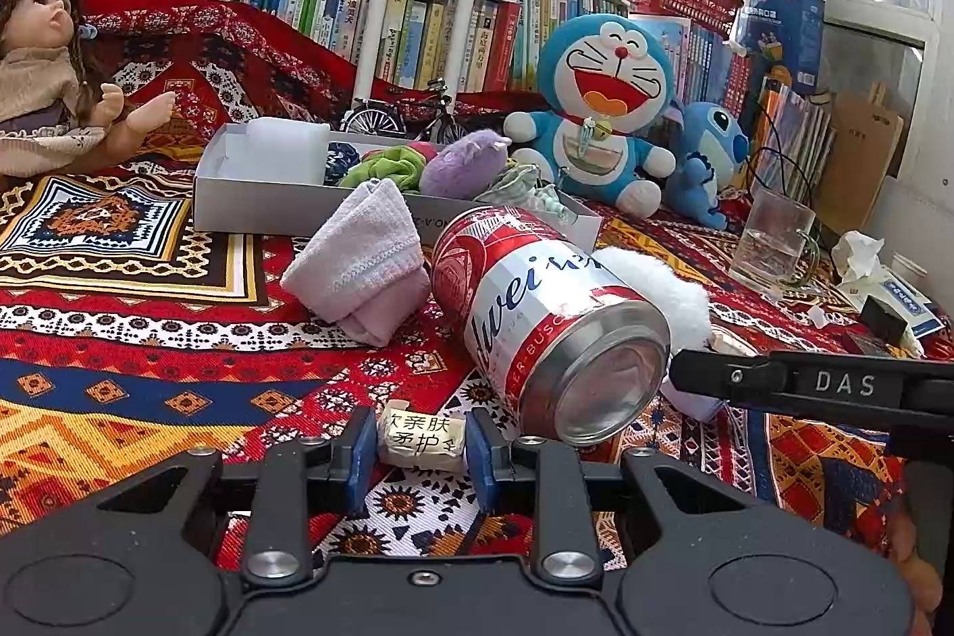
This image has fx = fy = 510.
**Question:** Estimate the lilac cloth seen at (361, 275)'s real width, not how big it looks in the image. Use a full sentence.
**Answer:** A gripper closing on the lilac cloth seen at (361, 275) needs an opening of about 2.3 in.

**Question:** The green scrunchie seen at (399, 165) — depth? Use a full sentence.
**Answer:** The green scrunchie seen at (399, 165) is at a depth of 13.6 in.

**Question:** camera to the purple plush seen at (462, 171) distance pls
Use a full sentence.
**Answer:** The distance between the lens and the purple plush seen at (462, 171) is 13.1 in.

